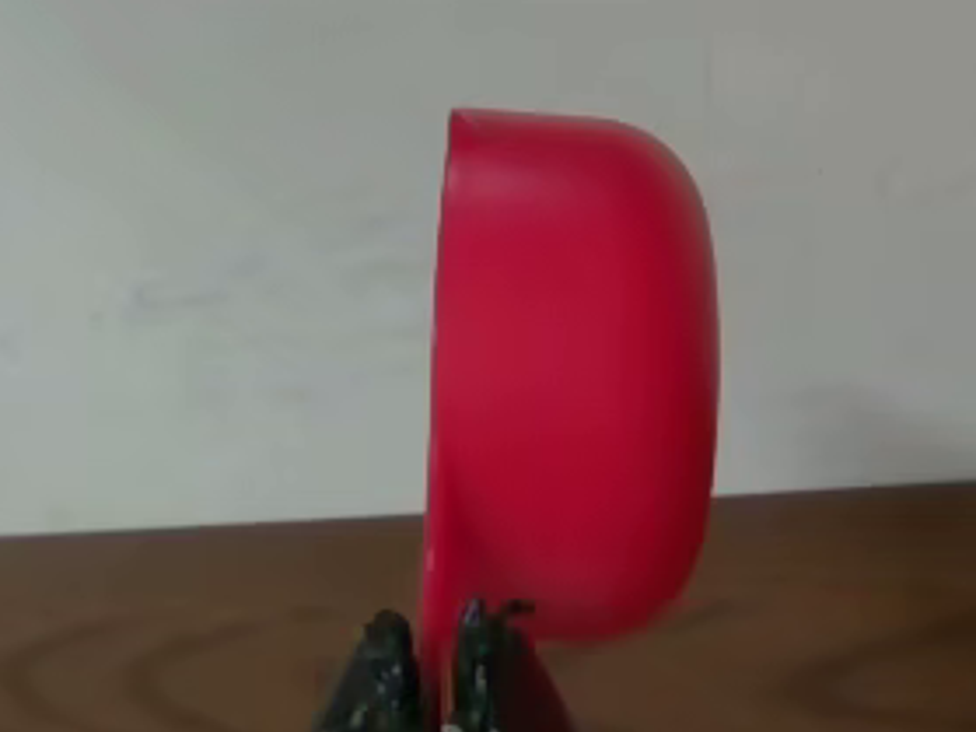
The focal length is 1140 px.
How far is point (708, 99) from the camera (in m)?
0.426
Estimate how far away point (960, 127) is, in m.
0.405
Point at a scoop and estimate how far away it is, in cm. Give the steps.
Position in the image: (575, 302)
Edges: (560, 639), (588, 121)
Span in pixels = √((588 - 560)² + (639 - 121)²) = 519 px
Physical span ≈ 5.1 cm
Distance from the camera = focal length · physical span / span in pixels = 1140 · 5.1 / 519 = 11.2 cm
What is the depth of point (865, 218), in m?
0.433
